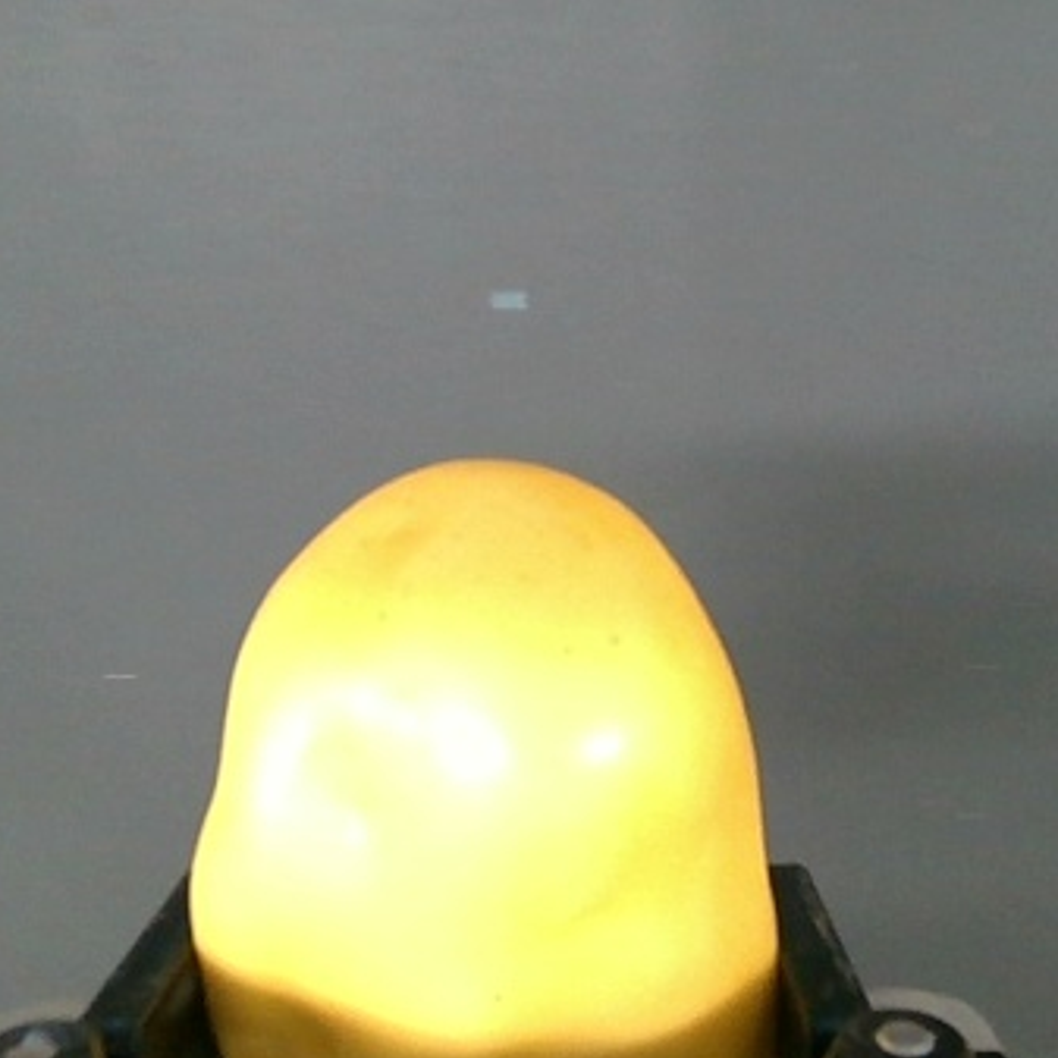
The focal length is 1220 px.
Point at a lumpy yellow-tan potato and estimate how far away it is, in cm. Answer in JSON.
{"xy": [488, 930], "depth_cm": 12.1}
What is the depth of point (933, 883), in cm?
51.1
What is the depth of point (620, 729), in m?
0.122
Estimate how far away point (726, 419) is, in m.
0.462
